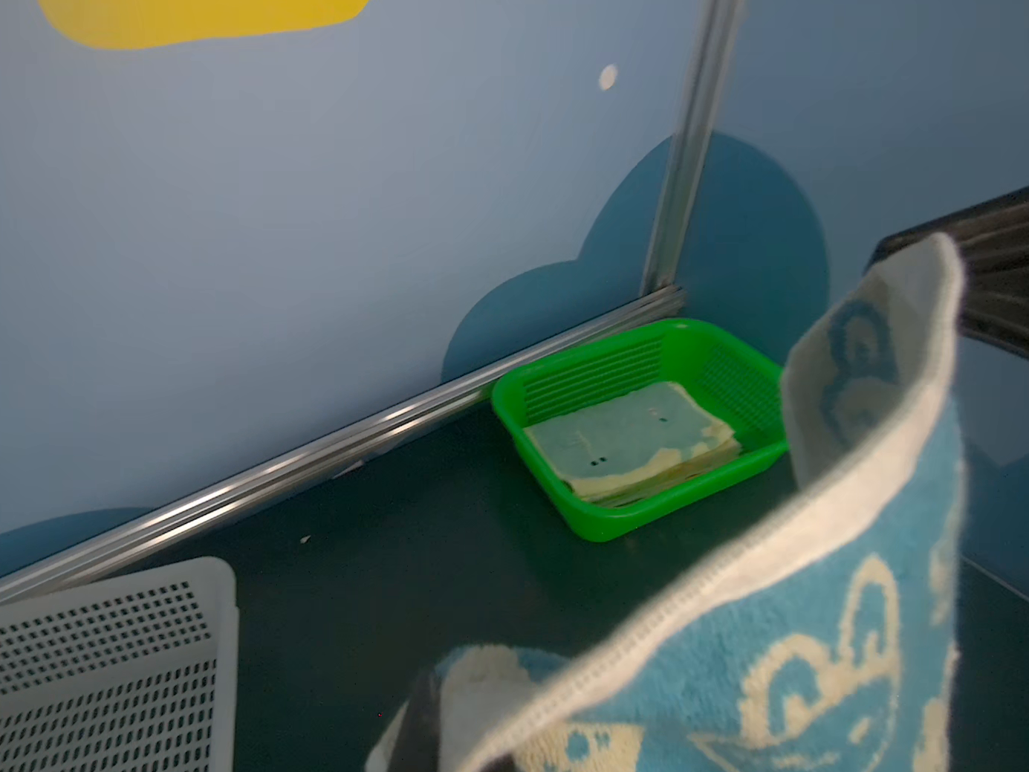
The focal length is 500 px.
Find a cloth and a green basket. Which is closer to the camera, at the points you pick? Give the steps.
Cloth: at (773, 681), depth ≈ 9.2 cm
Green basket: at (683, 350), depth ≈ 74.2 cm
Depths: 9.2 < 74.2
Answer: cloth
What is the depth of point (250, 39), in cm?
40.5
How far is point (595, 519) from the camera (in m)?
0.545
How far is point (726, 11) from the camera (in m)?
0.631
